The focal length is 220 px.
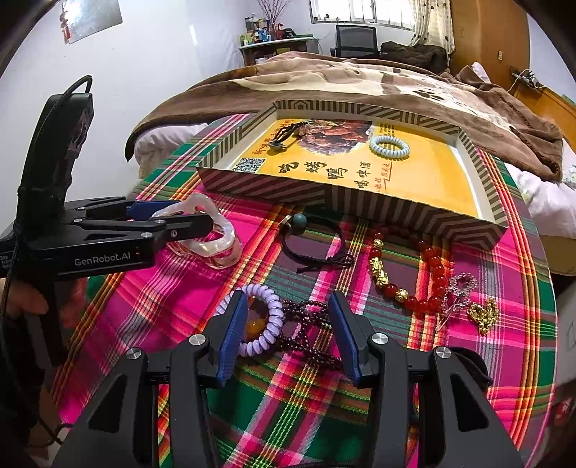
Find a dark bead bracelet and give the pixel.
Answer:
[310, 324]

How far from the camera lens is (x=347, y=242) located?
0.179 m

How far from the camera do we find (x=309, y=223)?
197 mm

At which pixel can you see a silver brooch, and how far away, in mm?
(457,288), 128 mm

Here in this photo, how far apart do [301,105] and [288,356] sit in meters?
0.376

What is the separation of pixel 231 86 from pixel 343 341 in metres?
0.782

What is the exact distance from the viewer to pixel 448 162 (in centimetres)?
23.1

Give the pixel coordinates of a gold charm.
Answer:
[484, 313]

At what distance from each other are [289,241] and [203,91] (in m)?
0.701

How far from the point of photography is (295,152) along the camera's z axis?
0.880 ft

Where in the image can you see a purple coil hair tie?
(265, 320)

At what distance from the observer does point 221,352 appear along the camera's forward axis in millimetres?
72

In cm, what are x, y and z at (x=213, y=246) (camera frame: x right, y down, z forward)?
(-5.3, 0.3, 15.6)

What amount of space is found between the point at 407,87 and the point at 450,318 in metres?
0.985

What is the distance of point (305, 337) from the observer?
0.134 m

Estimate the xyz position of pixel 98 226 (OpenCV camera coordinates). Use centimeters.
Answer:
(-11.4, -0.9, 9.8)

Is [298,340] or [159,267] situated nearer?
[298,340]

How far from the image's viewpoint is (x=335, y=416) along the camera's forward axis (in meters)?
0.100

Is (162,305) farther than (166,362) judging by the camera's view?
Yes

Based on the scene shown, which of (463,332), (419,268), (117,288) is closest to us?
(463,332)

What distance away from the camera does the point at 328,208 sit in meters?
0.199

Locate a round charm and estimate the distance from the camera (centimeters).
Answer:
(313, 245), 18.2 centimeters
